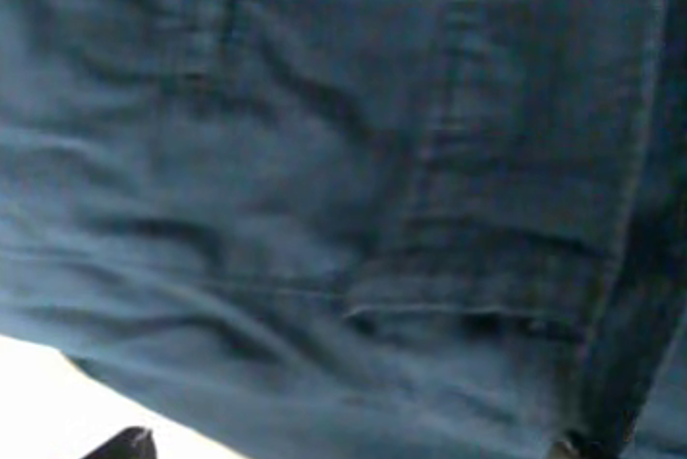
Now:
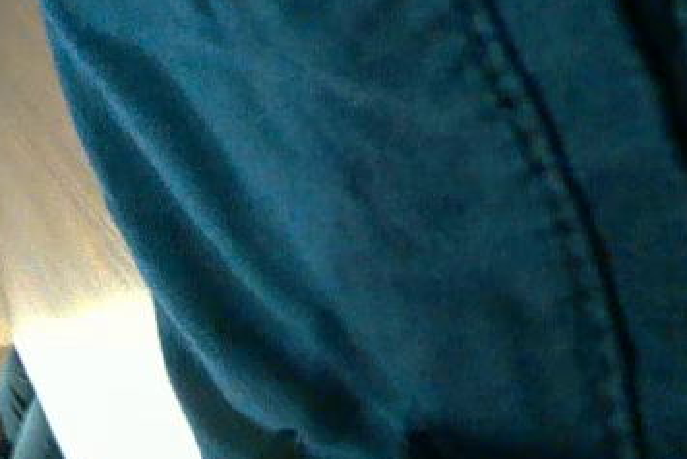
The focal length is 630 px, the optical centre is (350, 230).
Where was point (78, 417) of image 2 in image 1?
out of view
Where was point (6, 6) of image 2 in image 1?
out of view
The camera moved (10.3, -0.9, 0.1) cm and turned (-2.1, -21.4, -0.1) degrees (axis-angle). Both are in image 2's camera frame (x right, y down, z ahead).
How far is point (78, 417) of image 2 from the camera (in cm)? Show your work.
In image 1: out of view, so can't triangulate
Estimated depth ≈ 50.6 cm
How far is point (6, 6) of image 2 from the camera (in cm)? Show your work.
In image 1: out of view, so can't triangulate
Estimated depth ≈ 36.2 cm
